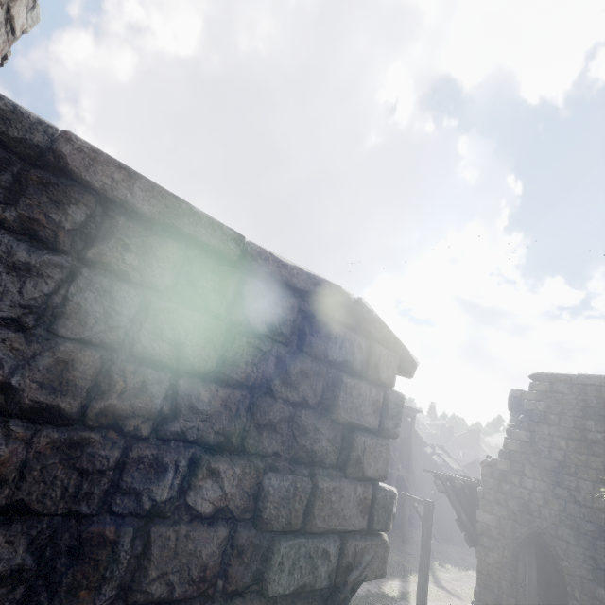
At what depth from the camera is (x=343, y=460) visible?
268 centimetres

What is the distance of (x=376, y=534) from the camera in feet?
9.26

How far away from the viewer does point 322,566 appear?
2.35 m

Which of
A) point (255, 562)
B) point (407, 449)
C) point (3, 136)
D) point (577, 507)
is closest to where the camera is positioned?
point (3, 136)

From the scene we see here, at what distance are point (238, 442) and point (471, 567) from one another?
32470mm

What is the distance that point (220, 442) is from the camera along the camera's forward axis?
205 centimetres

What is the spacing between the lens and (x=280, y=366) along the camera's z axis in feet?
7.93

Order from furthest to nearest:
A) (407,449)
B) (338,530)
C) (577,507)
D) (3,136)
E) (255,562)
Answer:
(407,449) → (577,507) → (338,530) → (255,562) → (3,136)

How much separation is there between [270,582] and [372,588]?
57.8 feet

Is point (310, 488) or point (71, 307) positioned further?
point (310, 488)

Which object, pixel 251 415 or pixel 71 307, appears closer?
pixel 71 307

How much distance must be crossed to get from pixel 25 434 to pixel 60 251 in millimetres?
942

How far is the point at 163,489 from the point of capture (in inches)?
71.2

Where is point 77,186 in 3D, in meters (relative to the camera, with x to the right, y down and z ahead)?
(-1.30, -0.67, 1.75)

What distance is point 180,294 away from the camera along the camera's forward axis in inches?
79.5

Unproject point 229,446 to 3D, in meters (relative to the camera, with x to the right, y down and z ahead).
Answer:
(-0.50, 0.99, 2.08)

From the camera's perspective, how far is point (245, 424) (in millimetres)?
2174

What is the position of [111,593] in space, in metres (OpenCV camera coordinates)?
(-1.01, 1.54, 1.60)

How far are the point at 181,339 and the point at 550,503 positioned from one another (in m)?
15.0

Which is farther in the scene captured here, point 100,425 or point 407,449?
point 407,449

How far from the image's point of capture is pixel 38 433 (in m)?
1.51

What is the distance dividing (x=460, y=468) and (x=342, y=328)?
4124 cm

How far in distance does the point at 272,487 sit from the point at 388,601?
55.8ft
